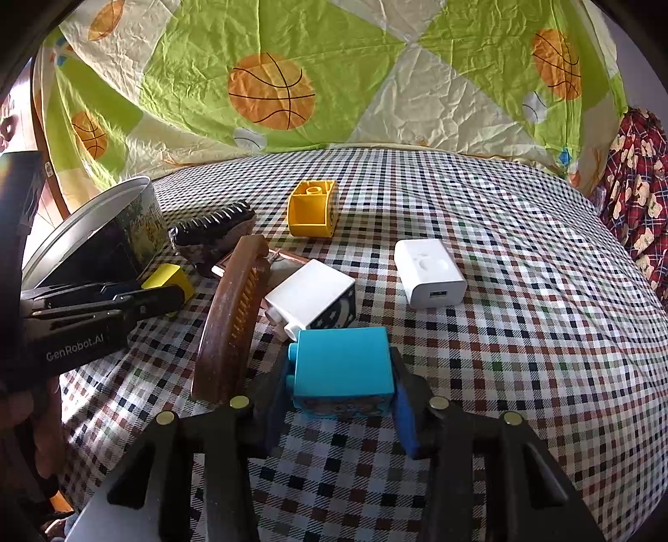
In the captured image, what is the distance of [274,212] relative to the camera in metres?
0.26

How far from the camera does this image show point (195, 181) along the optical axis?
1.280 feet

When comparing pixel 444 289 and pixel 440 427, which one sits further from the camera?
pixel 444 289

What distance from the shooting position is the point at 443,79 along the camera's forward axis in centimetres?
29.5

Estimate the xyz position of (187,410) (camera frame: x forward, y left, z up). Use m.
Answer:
(0.112, 0.082, -0.067)

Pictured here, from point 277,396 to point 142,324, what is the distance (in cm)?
14.7

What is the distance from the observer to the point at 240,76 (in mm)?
308

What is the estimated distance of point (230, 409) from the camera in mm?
73

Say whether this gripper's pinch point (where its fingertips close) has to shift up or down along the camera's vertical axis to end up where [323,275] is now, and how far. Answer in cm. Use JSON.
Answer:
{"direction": "up", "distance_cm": 4.3}

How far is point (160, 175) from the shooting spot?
45.9 cm

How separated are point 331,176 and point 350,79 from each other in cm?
19.2

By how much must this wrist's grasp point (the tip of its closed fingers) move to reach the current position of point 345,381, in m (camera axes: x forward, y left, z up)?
(-0.036, -0.002, 0.001)

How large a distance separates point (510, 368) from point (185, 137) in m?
0.62

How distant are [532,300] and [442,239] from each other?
3.70 inches

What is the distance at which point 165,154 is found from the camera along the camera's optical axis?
424 mm

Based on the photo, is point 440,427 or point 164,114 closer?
point 440,427

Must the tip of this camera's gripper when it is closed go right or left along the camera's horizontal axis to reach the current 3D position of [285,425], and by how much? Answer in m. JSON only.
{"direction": "left", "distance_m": 0.026}

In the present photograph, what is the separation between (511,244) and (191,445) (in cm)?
26.8

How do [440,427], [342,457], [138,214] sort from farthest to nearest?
[138,214] → [342,457] → [440,427]

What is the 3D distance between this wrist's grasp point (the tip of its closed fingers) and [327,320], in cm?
2.1

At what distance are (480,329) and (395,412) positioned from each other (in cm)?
8.7

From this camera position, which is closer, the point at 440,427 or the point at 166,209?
the point at 440,427

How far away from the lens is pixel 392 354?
0.11 m

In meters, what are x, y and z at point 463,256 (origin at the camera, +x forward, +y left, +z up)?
(0.192, -0.104, 0.026)

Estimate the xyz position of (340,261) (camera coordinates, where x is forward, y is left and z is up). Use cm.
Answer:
(19.4, -0.2, 2.0)

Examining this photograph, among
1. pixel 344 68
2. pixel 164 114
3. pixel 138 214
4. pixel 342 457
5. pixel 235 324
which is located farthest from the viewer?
pixel 164 114

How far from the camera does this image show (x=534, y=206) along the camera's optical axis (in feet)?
0.83
